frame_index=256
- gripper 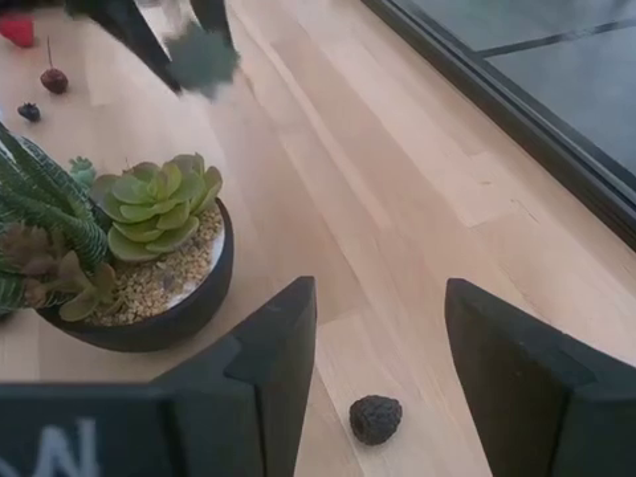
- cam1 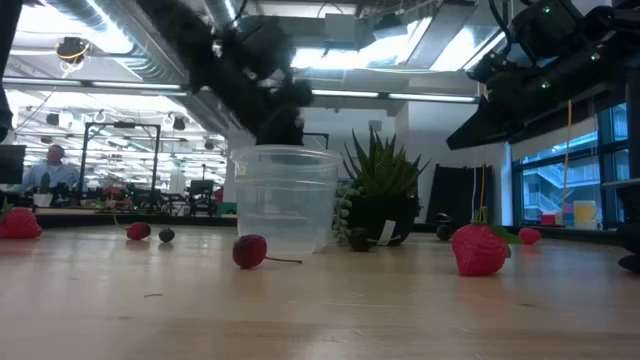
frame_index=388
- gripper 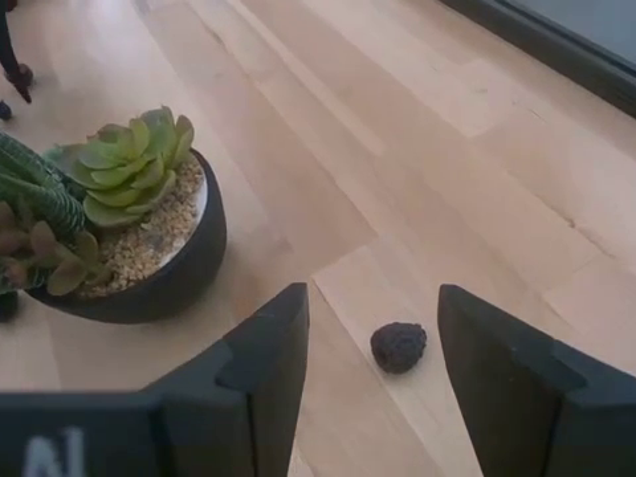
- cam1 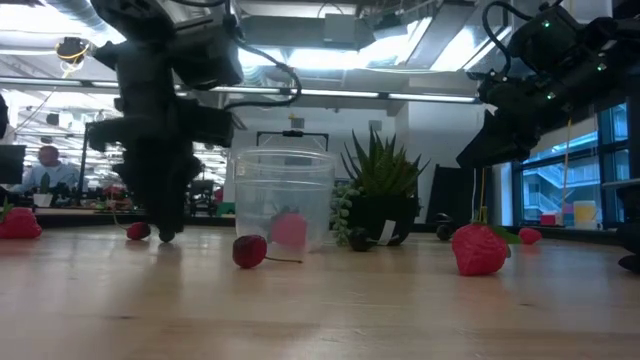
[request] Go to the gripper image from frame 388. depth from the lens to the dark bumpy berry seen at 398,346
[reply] Approximately 20.1 cm.
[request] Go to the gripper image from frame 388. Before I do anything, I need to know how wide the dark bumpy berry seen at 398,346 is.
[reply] Approximately 2.5 cm.
